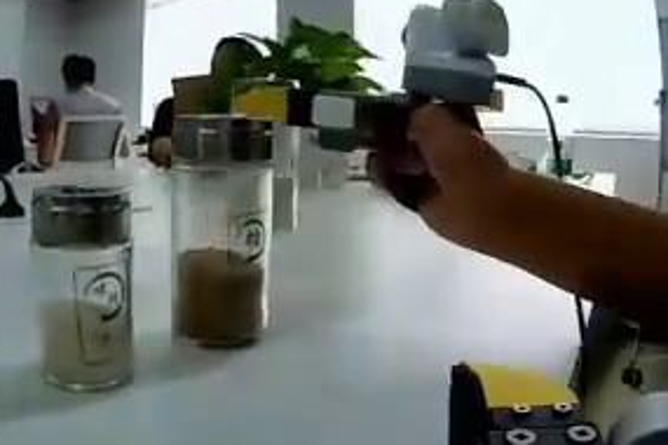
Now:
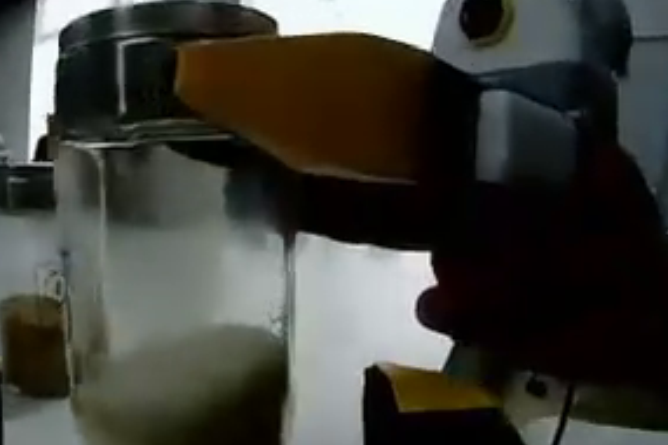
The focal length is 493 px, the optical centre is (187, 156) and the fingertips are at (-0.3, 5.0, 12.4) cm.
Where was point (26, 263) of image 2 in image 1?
[213, 216]
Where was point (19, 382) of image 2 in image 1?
[199, 334]
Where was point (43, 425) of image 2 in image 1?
[232, 373]
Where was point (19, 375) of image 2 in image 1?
[200, 327]
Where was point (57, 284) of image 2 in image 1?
[250, 235]
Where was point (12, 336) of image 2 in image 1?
[194, 288]
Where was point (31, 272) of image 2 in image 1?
[219, 225]
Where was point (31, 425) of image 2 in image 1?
[216, 375]
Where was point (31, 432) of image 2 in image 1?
[221, 382]
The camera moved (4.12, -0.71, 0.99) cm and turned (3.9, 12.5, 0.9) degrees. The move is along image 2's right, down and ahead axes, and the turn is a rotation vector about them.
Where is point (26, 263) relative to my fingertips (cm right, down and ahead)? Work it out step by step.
In image 1: (213, 216)
Lens distortion: too large to triangulate
Estimated depth ≈ 22.9 cm
Right of the camera ≈ -7.9 cm
Down from the camera ≈ 5.2 cm
Offset = (right, down, depth) - fingertips = (-7.9, 5.2, 22.9) - (-0.3, 5.0, 12.4) = (-7.6, 0.2, 10.5) cm
Would the fingertips close on that exact spot? no
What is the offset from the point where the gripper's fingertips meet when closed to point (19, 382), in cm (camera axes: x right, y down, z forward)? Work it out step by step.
In image 1: (199, 334)
Lens distortion: too large to triangulate
Estimated depth ≈ 23.0 cm
Right of the camera ≈ -8.8 cm
Down from the camera ≈ 11.9 cm
Offset = (right, down, depth) - fingertips = (-8.8, 11.9, 23.0) - (-0.3, 5.0, 12.4) = (-8.5, 6.9, 10.6) cm
Would the fingertips close on that exact spot? no
